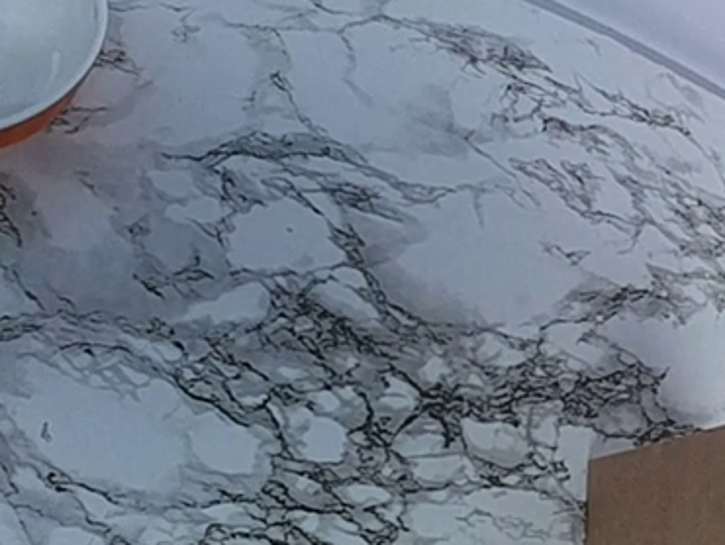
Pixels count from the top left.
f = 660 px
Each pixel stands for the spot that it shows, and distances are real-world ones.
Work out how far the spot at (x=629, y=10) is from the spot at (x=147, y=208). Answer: 43.3 cm
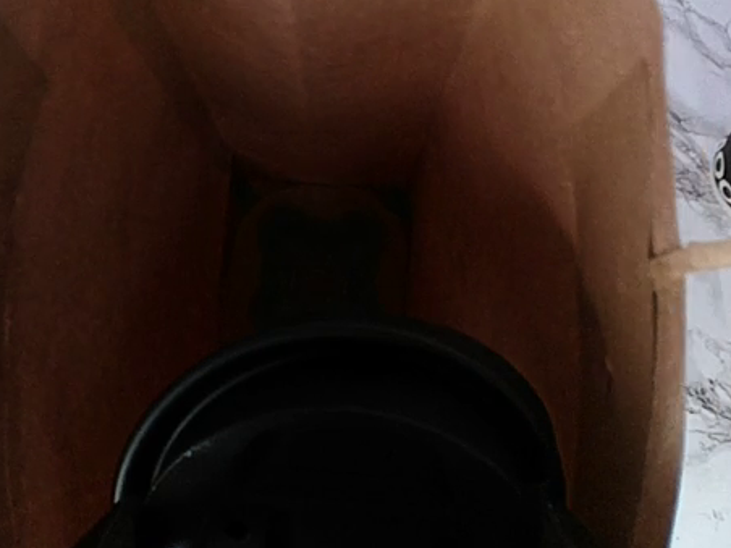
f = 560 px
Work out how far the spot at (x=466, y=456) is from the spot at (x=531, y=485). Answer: 1.5 cm
